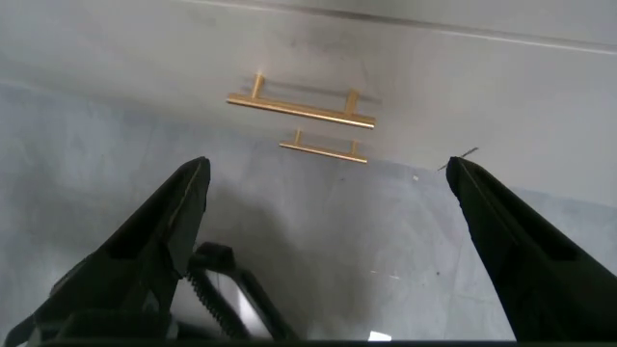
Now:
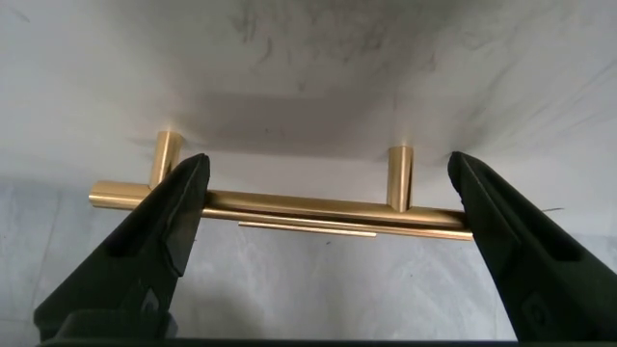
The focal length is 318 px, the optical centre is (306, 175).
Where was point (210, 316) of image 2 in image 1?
[251, 220]
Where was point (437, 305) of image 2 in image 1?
[417, 234]
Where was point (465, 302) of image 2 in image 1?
[438, 235]
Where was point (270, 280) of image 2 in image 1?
[296, 200]
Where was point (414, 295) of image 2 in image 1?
[400, 225]
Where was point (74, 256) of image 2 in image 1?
[161, 167]
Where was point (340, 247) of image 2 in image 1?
[351, 184]
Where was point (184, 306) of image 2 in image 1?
[234, 211]
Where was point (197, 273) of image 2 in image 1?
[245, 189]
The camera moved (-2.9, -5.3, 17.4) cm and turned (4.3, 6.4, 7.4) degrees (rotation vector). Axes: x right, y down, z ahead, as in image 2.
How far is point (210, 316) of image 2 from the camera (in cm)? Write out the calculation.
Same point in image 1: (251, 220)
Lens distortion: small
Corrected for the turn = (251, 220) rotated by (-4.3, -6.4, -7.4) degrees = (221, 255)
Parallax in y = 255 - 316 = -61 px
Pixels from centre = 255 - 175 = 80 px
Depth = (focal length * move down - pixels from centre * move ahead) / parallax = (318 * (-5.3) - 80 * 17.4) / (-61) = (-1685.4 - 1392) / (-61) = -3077.4 / (-61) = 50.4 cm
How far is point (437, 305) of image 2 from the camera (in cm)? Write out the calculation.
Same point in image 1: (417, 234)
Lens distortion: small
Corrected for the turn = (417, 234) rotated by (-4.3, -6.4, -7.4) degrees = (388, 244)
Parallax in y = 244 - 305 = -61 px
Pixels from centre = 244 - 175 = 69 px
Depth = (focal length * move down - pixels from centre * move ahead) / parallax = (318 * (-5.3) - 69 * 17.4) / (-61) = (-1685.4 - 1200.6) / (-61) = -2886 / (-61) = 47.3 cm
